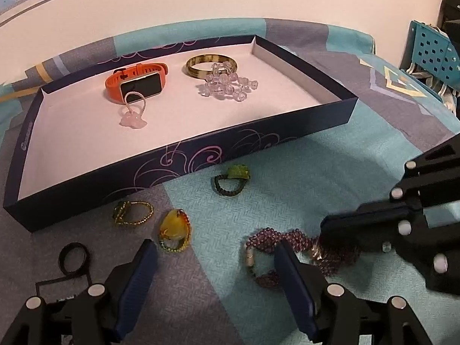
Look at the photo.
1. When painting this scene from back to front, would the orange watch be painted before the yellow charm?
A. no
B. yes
B
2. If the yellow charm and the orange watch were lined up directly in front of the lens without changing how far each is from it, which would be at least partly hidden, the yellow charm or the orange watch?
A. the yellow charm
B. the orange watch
B
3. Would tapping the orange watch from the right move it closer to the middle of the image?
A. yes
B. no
B
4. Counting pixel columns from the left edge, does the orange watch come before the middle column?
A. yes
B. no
A
